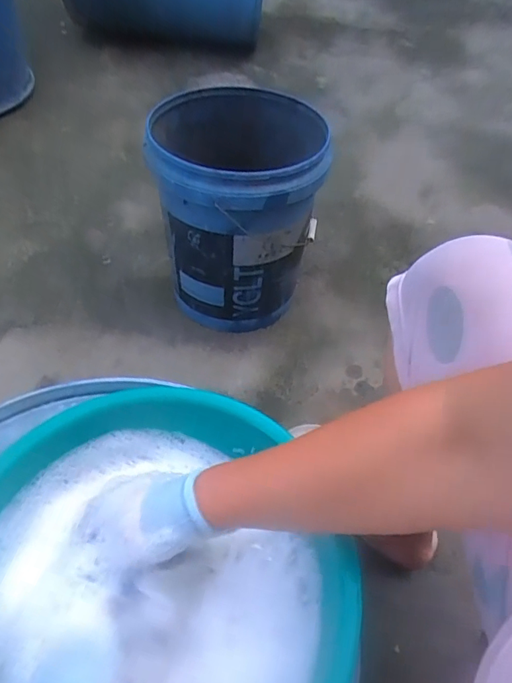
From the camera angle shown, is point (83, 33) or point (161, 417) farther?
point (83, 33)

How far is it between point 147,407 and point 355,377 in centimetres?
58.1

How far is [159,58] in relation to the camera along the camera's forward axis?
6.137ft

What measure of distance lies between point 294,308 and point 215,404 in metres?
0.587

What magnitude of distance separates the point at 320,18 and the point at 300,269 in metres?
1.538

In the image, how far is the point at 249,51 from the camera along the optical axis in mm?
1800

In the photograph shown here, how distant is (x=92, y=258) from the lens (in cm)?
114.8

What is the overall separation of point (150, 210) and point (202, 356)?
0.491 meters

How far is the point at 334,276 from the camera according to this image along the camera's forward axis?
1183 mm

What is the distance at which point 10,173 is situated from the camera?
134.8cm

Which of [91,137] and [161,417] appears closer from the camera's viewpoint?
[161,417]

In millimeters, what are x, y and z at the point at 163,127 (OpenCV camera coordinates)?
(-166, -385, 865)

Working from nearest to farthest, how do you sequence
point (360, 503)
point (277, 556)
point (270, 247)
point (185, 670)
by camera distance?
1. point (360, 503)
2. point (185, 670)
3. point (277, 556)
4. point (270, 247)

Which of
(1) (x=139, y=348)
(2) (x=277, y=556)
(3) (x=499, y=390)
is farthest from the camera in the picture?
(1) (x=139, y=348)

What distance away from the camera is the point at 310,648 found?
1.438 feet

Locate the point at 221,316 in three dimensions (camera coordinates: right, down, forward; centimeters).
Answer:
(-7.0, -5.1, 99.5)

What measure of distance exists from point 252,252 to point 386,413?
0.569 metres

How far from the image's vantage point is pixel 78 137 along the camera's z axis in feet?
4.805

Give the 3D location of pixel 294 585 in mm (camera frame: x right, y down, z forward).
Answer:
(37, 238, 470)

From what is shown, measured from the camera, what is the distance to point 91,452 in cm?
50.7

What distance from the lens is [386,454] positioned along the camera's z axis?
0.333m

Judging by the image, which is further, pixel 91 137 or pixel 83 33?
pixel 83 33

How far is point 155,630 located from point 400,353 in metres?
0.333
